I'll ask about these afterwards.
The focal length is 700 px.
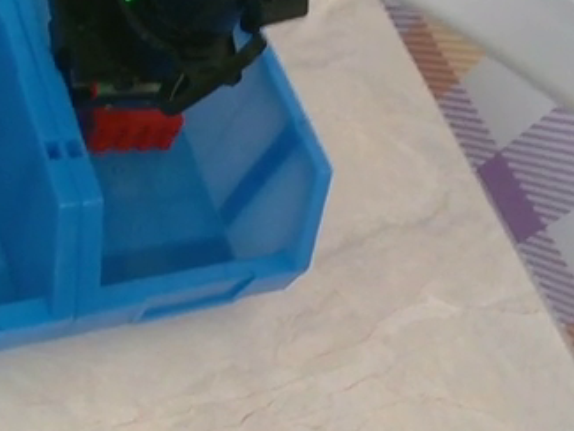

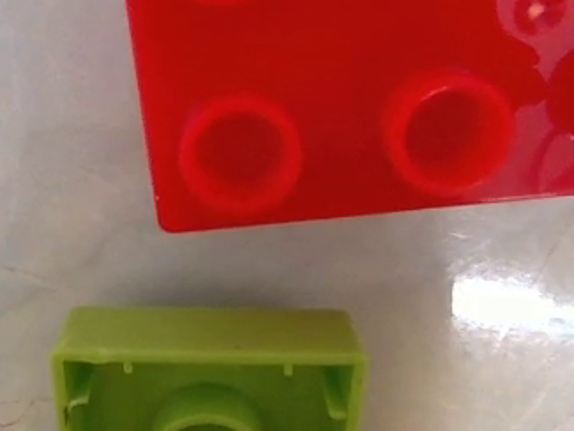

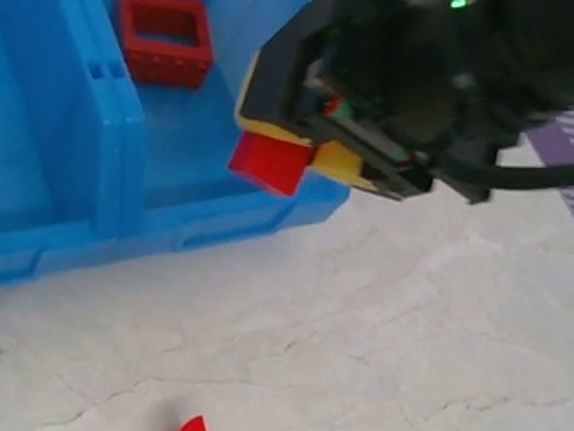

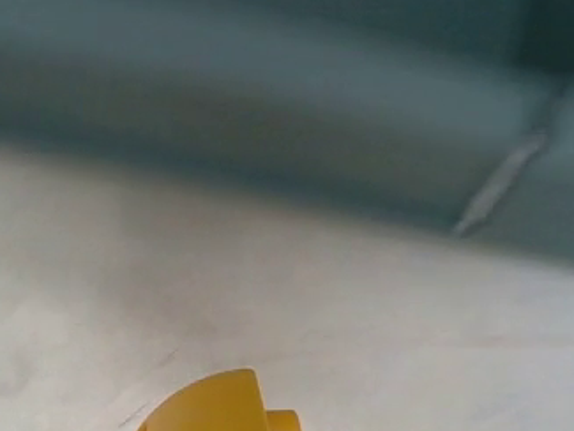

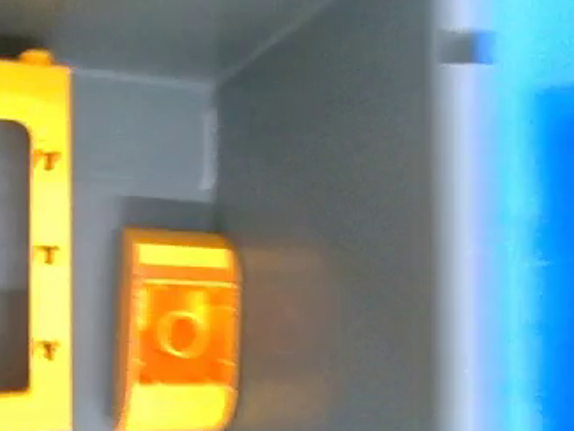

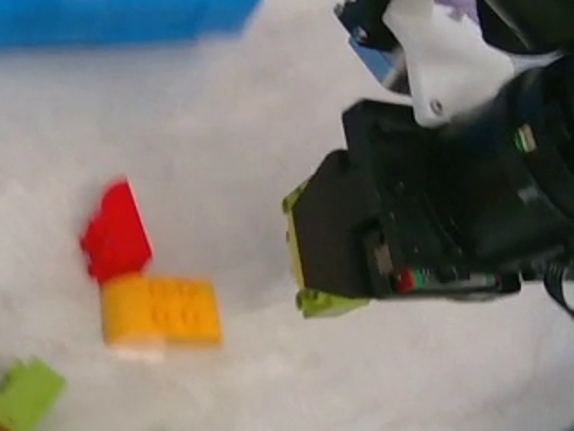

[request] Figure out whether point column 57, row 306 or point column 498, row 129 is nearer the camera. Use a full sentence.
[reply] From the camera's viewpoint, the closer of point column 498, row 129 and point column 57, row 306 is point column 498, row 129.
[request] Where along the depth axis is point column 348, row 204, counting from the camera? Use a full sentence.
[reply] From the look of it, point column 348, row 204 is 24.7 centimetres from the camera.
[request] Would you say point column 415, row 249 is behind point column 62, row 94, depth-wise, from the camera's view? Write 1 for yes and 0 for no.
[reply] 0
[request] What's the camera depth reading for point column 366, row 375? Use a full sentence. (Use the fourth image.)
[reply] Point column 366, row 375 appears at a camera distance of 16.4 centimetres.
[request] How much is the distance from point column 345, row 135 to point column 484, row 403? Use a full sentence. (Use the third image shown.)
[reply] Measured in 3D, the distance from point column 345, row 135 to point column 484, row 403 is 27.8 centimetres.
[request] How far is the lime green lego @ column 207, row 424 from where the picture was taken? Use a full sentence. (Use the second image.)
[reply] The lime green lego @ column 207, row 424 appears at a camera distance of 7.4 centimetres.
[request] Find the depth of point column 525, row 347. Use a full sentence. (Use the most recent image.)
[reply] Measured from the camera, point column 525, row 347 is 49.2 centimetres away.
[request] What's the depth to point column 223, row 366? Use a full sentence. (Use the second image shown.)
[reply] Along the camera's viewing axis, point column 223, row 366 is 7.2 centimetres out.
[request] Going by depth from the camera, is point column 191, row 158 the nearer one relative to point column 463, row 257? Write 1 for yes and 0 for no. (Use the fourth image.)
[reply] 1
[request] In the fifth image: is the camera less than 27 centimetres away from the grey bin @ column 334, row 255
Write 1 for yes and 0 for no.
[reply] 1
